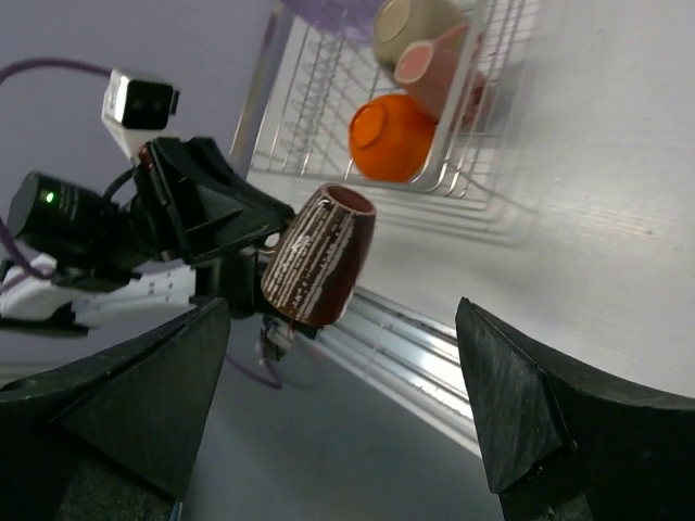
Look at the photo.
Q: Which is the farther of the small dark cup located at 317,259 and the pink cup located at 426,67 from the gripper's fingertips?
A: The pink cup
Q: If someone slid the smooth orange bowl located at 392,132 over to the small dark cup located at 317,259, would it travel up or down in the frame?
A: Down
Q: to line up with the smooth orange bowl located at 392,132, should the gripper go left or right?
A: Right
